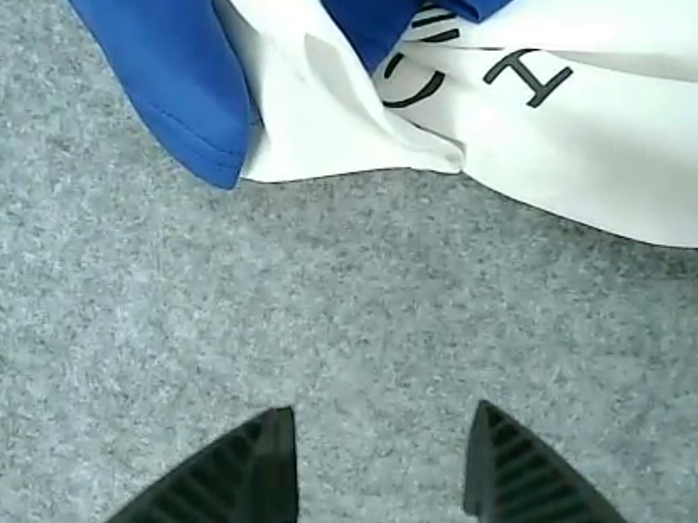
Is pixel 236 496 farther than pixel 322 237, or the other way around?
pixel 322 237

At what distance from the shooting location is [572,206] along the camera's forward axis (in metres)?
0.223

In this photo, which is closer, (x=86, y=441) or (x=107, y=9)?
(x=107, y=9)

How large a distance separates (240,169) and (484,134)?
0.244 ft

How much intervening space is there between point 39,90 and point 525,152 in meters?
0.163

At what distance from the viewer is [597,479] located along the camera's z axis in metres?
0.247

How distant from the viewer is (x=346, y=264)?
25.1cm

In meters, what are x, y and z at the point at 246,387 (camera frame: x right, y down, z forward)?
(-0.036, 0.044, 0.263)

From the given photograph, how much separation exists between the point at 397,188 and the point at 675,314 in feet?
0.311

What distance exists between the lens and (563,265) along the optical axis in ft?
0.787

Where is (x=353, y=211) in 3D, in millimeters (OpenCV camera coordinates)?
(1, -16, 249)

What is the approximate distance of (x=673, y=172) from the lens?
0.199 m

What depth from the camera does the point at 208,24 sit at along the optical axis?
0.175 meters

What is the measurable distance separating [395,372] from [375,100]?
0.112m

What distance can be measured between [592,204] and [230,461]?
144 mm

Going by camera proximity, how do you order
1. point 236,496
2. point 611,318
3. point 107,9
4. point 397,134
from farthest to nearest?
1. point 611,318
2. point 107,9
3. point 397,134
4. point 236,496

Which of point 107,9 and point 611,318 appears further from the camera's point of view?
point 611,318

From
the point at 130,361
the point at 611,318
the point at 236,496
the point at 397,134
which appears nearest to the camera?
the point at 236,496

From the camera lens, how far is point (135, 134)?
25.8cm

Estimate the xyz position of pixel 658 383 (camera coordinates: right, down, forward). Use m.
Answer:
(0.097, 0.039, 0.240)

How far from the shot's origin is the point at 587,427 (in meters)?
0.245

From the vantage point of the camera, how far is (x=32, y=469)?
280mm

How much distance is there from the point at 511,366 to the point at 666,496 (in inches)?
2.54
